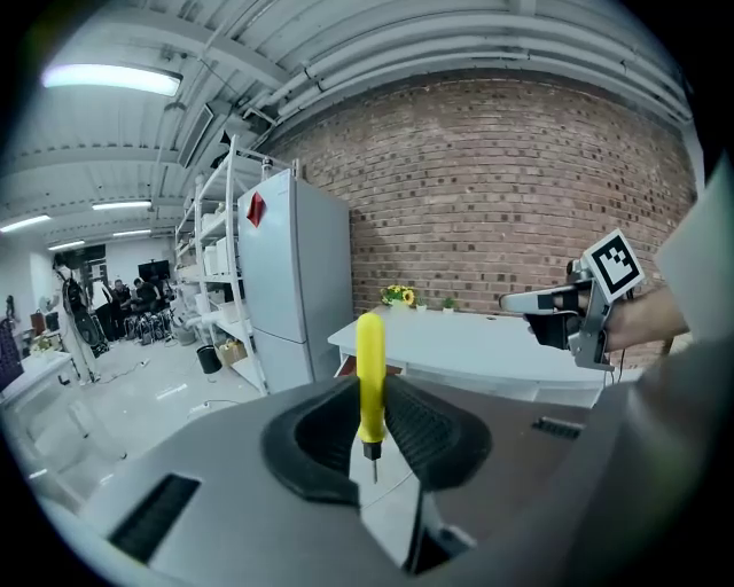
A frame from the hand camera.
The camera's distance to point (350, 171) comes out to 1.16 m.
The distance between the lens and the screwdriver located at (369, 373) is 0.10 m.
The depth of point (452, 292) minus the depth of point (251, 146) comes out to -0.41 m.
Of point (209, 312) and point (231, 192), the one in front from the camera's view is point (231, 192).
